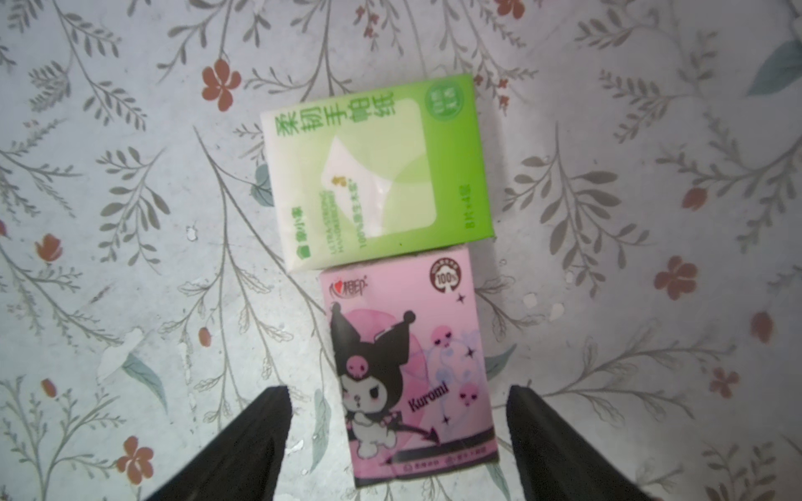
**Question:** Homework: in the wrist camera image, how far above or below the gripper axis is the pink packet at pixel <402, 303>? I need it in centimeters. A rough figure will do.
**Answer:** 3 centimeters up

**Question:** Homework: in the wrist camera image, how far above or below the gripper axis is the green tissue packet at pixel <377, 165>? I need it in centimeters. A rough figure will do.
**Answer:** 7 centimeters up

**Question:** How far forward must the end effector still travel before its fingertips draw level with the green tissue packet at pixel <377, 165>? I need it in centimeters. A rough figure will do.
**Answer:** about 3 centimeters

